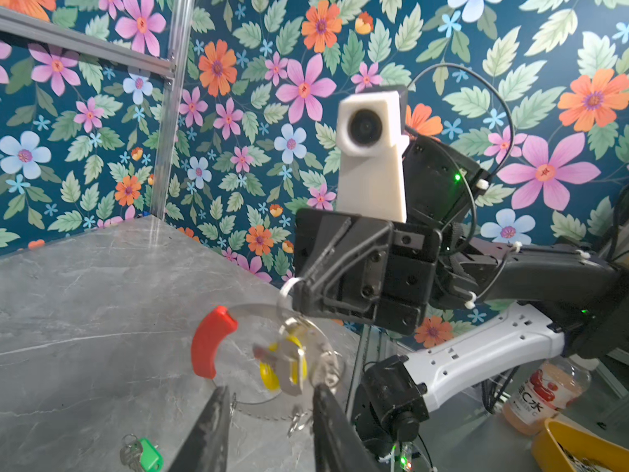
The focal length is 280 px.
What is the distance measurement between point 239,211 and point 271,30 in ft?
1.393

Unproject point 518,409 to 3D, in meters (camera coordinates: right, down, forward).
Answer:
(0.414, 0.337, 0.638)

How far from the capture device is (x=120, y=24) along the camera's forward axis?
0.552 meters

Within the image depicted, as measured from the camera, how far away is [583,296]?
357 mm

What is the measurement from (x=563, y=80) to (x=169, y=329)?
81.0 centimetres

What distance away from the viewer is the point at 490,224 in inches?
25.00

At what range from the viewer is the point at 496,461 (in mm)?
551

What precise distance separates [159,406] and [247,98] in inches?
25.80

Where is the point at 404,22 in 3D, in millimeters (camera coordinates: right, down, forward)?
(168, -388, 580)

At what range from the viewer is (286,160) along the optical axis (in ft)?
2.353

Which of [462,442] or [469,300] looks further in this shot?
[462,442]

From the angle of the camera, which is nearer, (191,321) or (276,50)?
(191,321)

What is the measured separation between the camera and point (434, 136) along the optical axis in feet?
2.029

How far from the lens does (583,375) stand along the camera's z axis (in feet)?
1.962

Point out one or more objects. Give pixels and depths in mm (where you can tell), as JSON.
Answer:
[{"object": "small pale split ring", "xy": [284, 290]}, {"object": "yellow key", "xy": [270, 377]}, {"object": "green key", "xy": [143, 458], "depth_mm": 316}]

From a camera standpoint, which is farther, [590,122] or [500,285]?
[590,122]

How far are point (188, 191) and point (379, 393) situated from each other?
72.1 centimetres

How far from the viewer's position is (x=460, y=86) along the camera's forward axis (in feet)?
1.919
